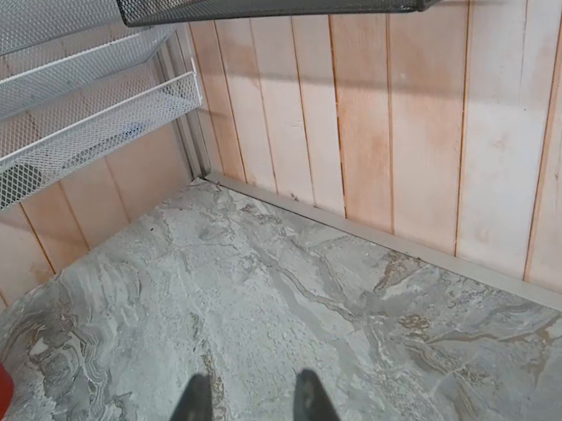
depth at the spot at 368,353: 37.0 cm
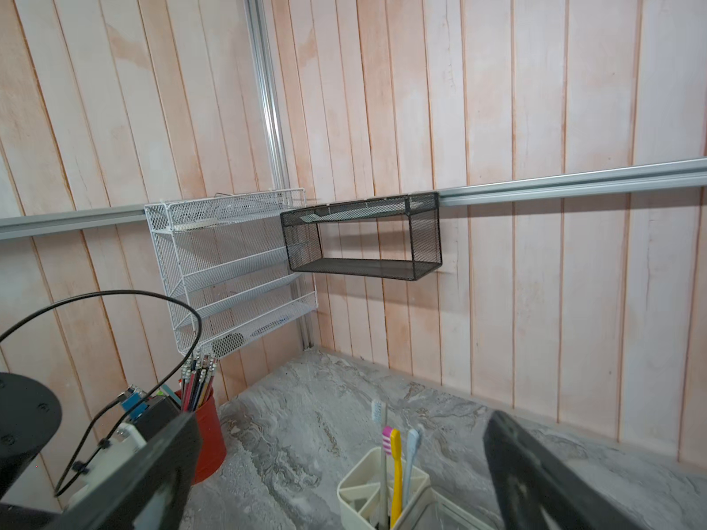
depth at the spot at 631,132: 40.9 cm
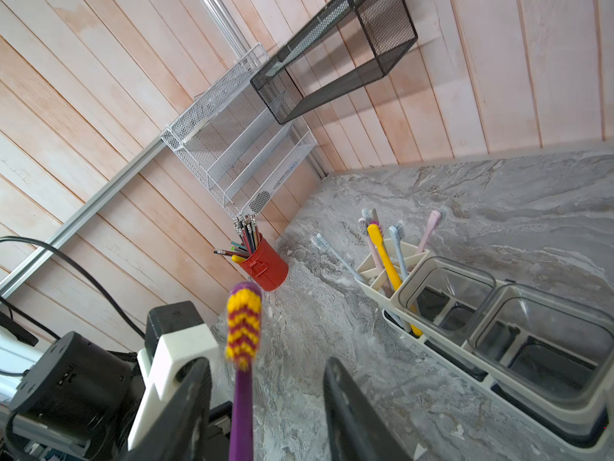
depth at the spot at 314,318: 54.3 cm
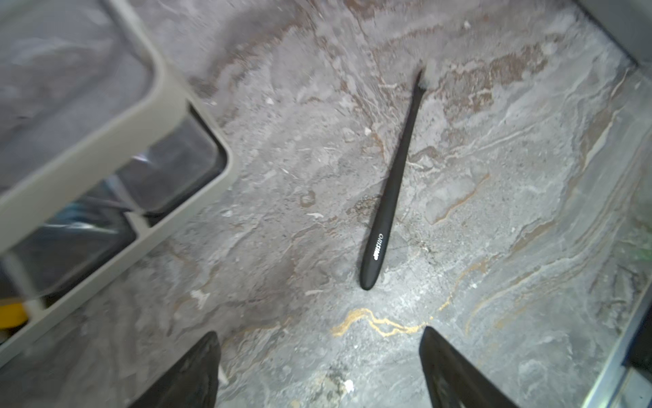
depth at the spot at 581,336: 18.1 cm
